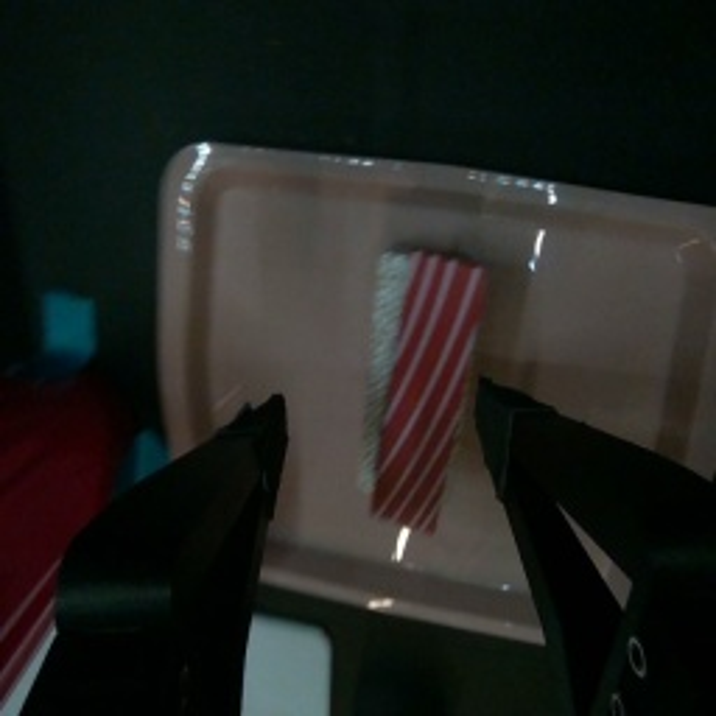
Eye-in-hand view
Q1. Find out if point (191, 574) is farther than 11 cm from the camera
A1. Nope

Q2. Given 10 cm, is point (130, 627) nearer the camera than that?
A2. Yep

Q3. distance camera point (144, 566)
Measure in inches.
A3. Estimated at 2.8 in.

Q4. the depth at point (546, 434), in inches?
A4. 4.1 in.

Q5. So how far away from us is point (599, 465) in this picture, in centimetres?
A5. Looks like 8.9 cm.

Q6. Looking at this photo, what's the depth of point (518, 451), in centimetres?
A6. 11.5 cm, roughly.

